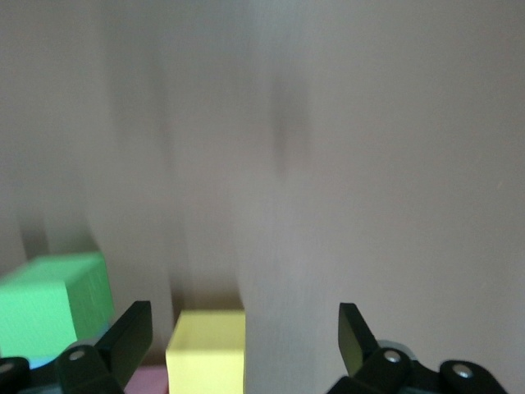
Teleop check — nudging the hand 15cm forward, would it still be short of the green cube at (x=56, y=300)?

no

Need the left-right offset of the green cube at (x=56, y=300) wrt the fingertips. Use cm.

left 14.0cm

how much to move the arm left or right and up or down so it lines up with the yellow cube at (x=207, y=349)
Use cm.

left 3.3cm and down 5.6cm

